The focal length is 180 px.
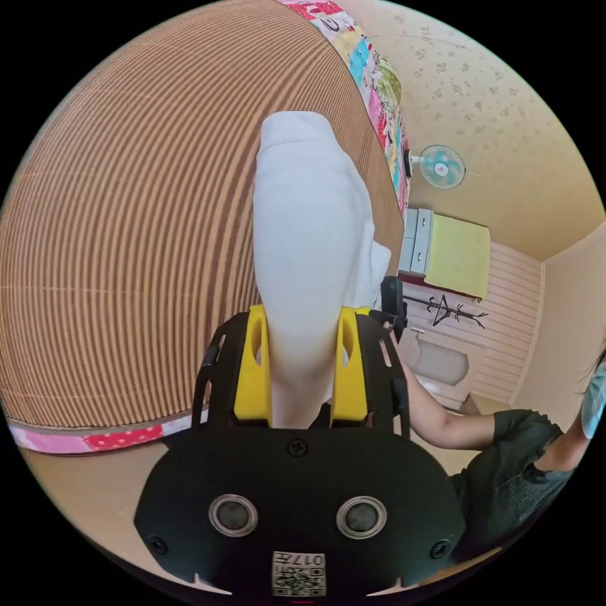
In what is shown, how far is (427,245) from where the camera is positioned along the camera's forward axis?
6.723ft

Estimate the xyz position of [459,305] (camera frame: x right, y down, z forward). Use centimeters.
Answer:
(240.5, -5.3, 215.4)

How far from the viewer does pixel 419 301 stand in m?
2.484

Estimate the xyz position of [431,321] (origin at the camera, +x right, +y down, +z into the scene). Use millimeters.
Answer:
(2062, 212, 2469)

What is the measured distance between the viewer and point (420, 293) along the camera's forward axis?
2.493 m

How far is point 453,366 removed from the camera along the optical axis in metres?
2.267

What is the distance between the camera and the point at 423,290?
245.7cm

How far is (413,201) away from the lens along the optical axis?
6.600 ft

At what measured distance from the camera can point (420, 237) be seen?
2.090 meters

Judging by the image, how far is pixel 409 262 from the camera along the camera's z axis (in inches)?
86.54

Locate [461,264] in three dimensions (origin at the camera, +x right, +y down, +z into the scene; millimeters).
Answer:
(2250, -629, 1927)

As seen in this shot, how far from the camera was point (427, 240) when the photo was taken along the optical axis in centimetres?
204.4
